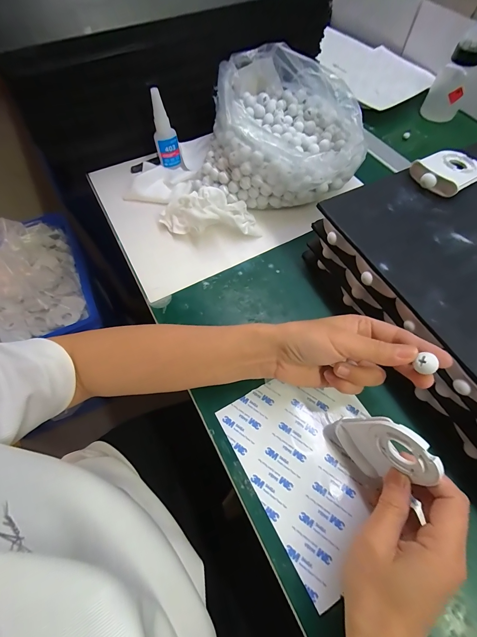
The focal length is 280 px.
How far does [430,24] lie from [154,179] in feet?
2.098

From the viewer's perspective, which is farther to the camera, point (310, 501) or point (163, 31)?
point (163, 31)

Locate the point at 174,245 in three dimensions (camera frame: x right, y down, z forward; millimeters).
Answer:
(-94, -107, 416)

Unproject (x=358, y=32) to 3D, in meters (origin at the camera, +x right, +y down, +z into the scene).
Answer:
(0.314, -0.746, 0.740)

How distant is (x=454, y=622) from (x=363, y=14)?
1.115m

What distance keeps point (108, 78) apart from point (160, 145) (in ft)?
0.313

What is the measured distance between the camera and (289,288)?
0.369 metres

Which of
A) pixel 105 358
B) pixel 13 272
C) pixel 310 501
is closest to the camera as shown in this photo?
pixel 310 501

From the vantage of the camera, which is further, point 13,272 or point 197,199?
point 13,272

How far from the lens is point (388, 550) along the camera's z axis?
0.193 m

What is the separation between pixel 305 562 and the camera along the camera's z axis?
0.769 feet

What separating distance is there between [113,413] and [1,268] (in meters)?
0.415

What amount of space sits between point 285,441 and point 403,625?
0.136 metres

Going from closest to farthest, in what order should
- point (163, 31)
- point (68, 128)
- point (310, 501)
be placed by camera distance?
point (310, 501)
point (163, 31)
point (68, 128)

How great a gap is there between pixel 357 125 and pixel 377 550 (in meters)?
0.427

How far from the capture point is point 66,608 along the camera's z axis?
179mm

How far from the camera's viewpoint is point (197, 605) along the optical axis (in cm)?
30.5

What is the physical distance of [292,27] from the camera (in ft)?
1.499

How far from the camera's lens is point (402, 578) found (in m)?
0.181

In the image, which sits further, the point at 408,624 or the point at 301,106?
the point at 301,106

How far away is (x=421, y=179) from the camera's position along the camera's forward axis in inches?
12.68

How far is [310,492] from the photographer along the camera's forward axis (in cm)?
25.9

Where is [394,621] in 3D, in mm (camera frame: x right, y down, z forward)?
(95, 186, 174)
